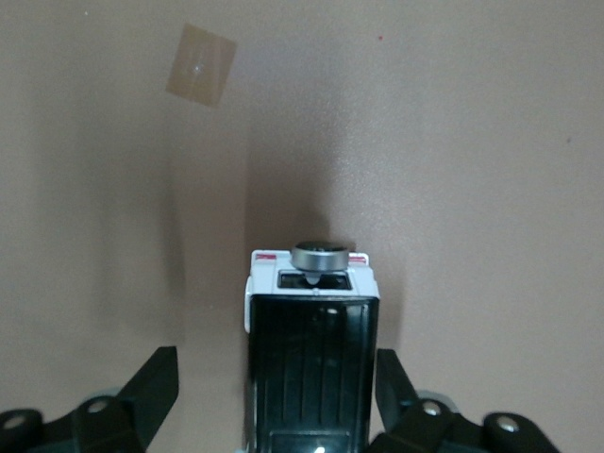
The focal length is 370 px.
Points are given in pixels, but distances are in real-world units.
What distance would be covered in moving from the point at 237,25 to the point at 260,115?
0.128 ft

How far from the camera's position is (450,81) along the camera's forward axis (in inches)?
6.45

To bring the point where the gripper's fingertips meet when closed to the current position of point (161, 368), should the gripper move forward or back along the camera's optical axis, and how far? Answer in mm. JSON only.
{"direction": "back", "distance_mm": 30}

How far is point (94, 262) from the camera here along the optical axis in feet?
0.55

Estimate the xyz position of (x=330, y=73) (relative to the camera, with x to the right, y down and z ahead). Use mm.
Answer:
(12, -68, 161)

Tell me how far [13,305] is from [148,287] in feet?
0.21

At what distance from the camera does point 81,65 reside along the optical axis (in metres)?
0.15

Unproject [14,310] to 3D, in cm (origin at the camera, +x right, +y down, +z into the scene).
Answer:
(-13.5, 3.8, 16.8)

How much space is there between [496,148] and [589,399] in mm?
142

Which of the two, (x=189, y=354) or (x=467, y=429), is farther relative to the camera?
(x=189, y=354)

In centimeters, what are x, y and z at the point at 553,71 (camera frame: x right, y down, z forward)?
(11.4, -7.2, 16.5)

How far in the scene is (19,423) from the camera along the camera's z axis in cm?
9.9

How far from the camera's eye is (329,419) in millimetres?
124

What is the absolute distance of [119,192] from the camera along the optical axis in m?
0.16

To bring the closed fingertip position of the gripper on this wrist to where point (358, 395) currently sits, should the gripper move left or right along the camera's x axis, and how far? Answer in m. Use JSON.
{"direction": "right", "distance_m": 0.029}

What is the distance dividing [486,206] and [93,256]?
0.606ft

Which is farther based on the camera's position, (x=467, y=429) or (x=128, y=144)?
(x=128, y=144)

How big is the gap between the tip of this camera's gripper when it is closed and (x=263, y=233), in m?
0.06

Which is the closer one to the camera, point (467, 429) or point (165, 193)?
point (467, 429)

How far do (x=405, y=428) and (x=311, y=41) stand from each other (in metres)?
0.15

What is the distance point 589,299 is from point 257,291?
17.2 cm

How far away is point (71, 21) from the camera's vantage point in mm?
152

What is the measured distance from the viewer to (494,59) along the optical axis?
163 millimetres

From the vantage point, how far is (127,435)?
0.09 metres

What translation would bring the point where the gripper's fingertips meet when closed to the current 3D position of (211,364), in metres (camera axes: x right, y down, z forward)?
(-0.034, 0.007, 0.013)
